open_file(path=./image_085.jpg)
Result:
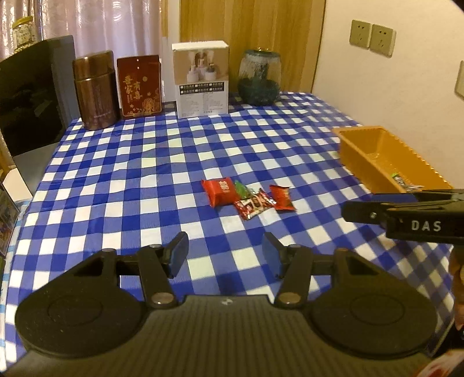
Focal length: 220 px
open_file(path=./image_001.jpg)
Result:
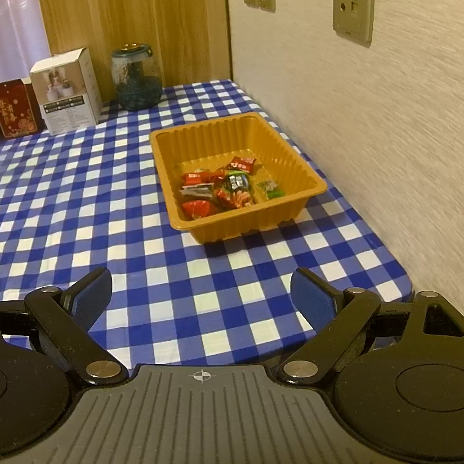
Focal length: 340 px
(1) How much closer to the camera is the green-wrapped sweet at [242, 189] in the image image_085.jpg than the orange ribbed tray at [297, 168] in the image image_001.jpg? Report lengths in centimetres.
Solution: 18.2 cm
